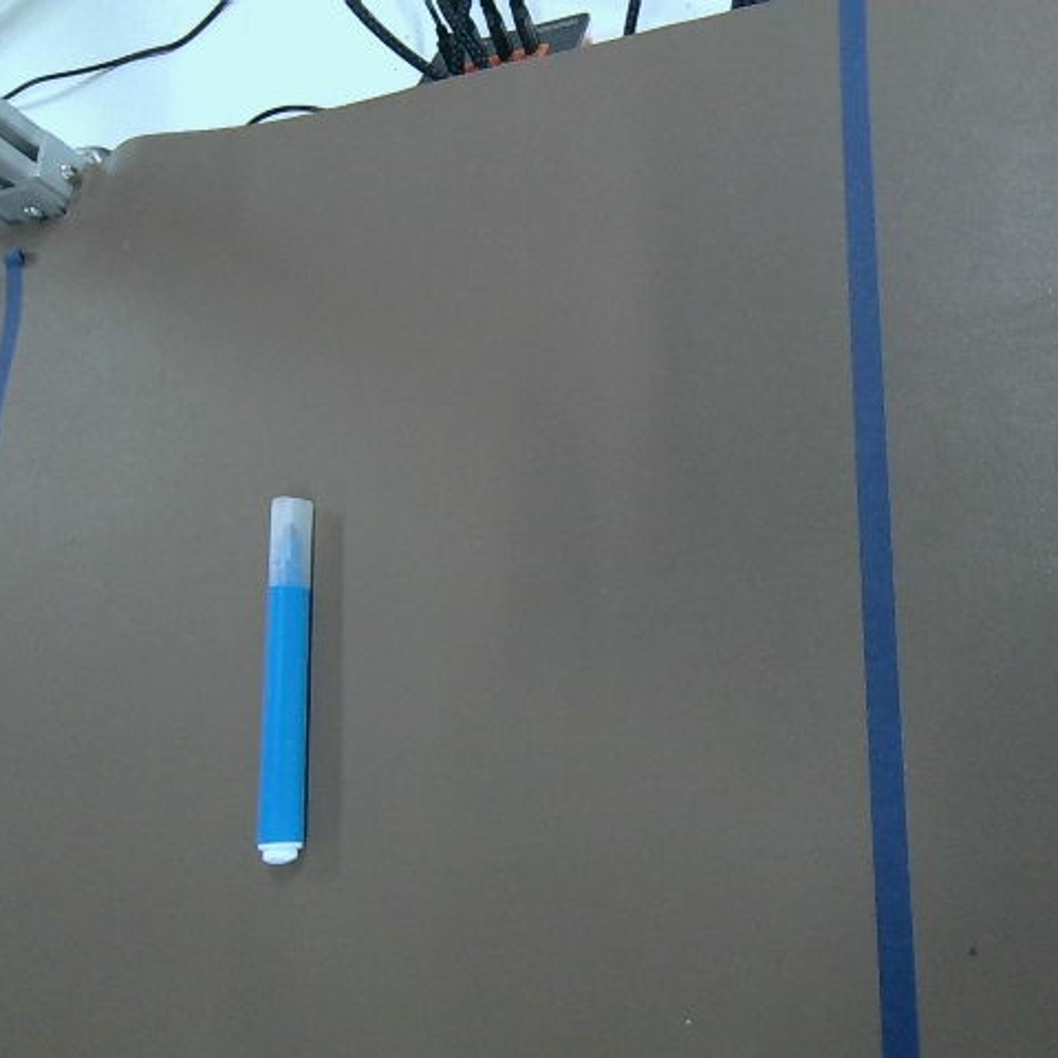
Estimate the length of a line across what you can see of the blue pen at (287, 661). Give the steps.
Physical span ~ 13.4 cm
Edge pixels: (279, 863), (295, 500)
Span in the image = sqrt((295 - 279)**2 + (863 - 500)**2) = 363 px
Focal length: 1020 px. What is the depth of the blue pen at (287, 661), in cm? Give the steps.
Distance from the camera = focal length * physical span / span in the image = 1020 * 13.4 / 363 = 37.7 cm
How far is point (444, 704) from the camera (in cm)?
35.8
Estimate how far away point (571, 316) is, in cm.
38.9
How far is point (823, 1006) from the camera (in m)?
0.29
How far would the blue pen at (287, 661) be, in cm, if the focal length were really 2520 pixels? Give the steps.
Distance from the camera = focal length * physical span / span in the image = 2520 * 13.4 / 363 = 93.0 cm
